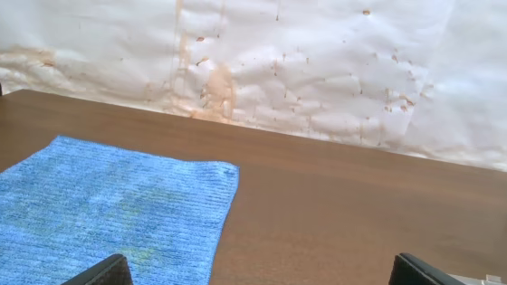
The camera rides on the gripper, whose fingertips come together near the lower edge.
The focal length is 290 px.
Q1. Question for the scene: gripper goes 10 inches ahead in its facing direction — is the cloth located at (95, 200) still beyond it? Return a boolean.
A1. False

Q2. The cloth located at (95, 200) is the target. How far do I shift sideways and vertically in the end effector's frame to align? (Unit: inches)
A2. To center the cloth located at (95, 200) on the tool axis, the gripper moves 8.3 inches to the left and 5.0 inches down.

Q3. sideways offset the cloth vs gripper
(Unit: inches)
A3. 8.3 inches to the left to line up with the cloth.

